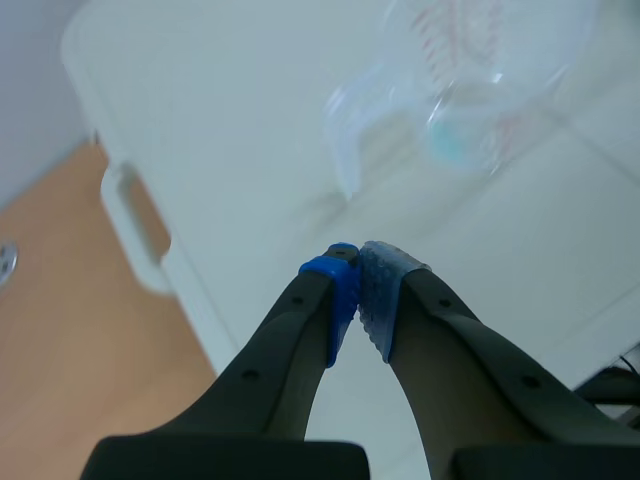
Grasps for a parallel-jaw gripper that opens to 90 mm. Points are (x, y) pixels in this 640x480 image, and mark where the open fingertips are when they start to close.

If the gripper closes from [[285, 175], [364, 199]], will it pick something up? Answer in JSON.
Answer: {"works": false, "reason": "misses"}

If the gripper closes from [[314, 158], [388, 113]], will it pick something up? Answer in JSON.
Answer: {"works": true}

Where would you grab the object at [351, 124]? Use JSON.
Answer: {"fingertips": [[312, 124], [390, 144]]}

